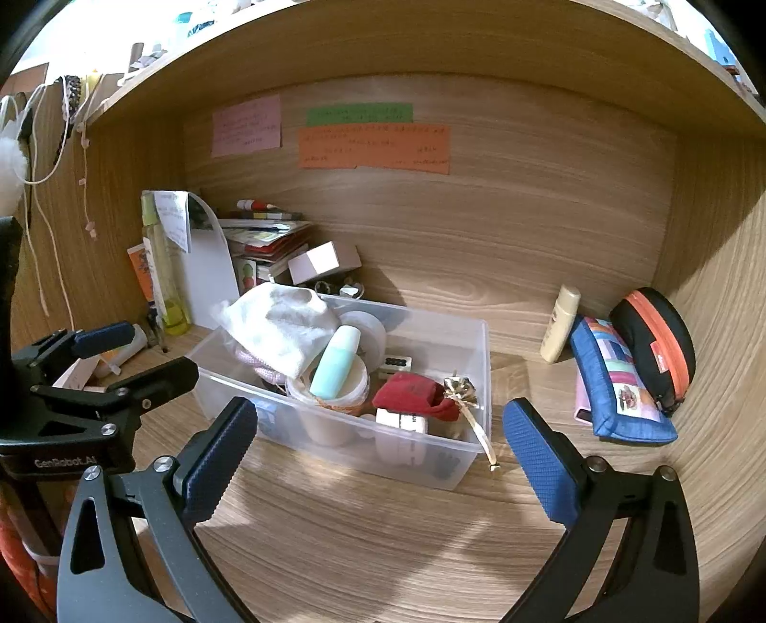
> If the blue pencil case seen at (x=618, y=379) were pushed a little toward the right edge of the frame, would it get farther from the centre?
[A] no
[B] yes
B
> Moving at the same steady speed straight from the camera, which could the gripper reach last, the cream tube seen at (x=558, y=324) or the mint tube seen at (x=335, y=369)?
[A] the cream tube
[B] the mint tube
A
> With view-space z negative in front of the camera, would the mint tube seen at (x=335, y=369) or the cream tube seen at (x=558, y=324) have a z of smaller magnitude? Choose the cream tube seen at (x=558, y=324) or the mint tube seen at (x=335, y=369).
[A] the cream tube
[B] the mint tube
B
